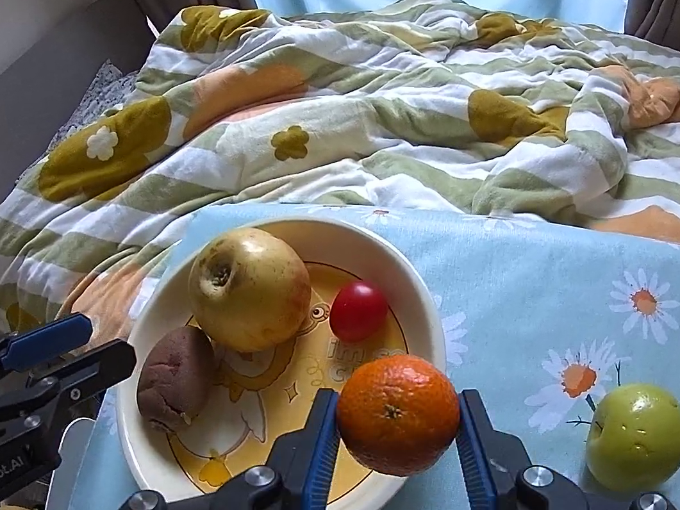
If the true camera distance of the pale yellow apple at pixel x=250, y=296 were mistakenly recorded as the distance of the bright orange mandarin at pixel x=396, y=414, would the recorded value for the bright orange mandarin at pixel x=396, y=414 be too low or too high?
Too high
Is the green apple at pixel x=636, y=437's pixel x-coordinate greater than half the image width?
Yes
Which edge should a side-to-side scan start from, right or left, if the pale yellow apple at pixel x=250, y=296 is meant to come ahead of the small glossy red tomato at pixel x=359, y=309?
Left
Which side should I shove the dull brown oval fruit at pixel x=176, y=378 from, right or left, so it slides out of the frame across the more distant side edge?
Left
